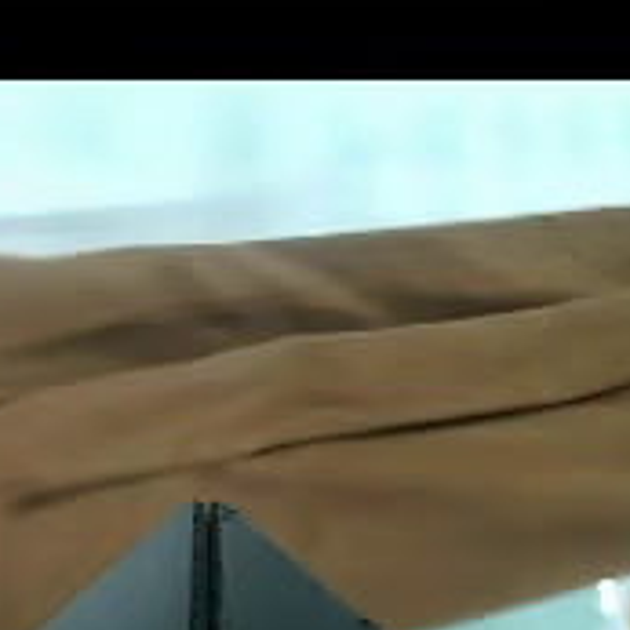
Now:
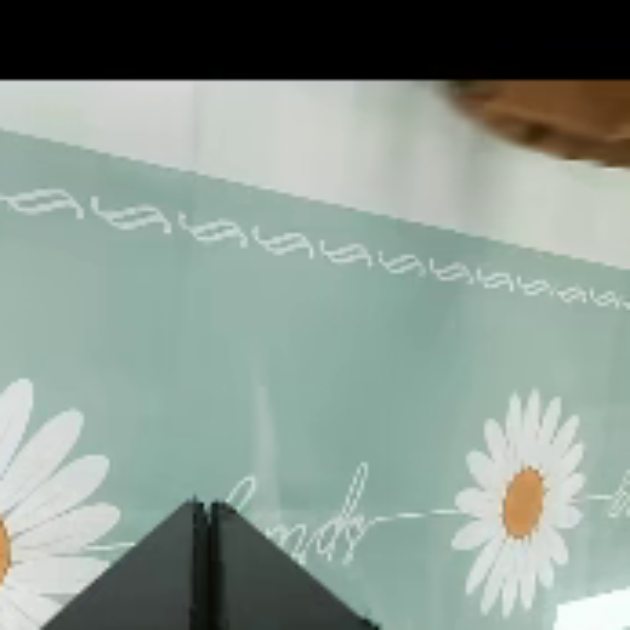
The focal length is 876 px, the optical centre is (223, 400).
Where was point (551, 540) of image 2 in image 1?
out of view
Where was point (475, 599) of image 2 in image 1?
out of view
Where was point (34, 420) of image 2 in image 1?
out of view
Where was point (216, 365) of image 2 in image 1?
out of view
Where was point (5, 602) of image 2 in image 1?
out of view
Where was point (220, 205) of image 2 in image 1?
out of view
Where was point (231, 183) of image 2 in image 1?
out of view
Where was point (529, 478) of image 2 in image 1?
out of view
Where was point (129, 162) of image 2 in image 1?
out of view
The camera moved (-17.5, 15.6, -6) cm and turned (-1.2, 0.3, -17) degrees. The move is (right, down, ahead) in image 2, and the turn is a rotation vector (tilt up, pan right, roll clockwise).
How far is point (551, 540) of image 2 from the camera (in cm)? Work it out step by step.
In image 1: out of view, so can't triangulate
Depth ~ 49.1 cm
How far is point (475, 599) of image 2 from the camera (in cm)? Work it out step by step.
In image 1: out of view, so can't triangulate
Depth ~ 45.2 cm
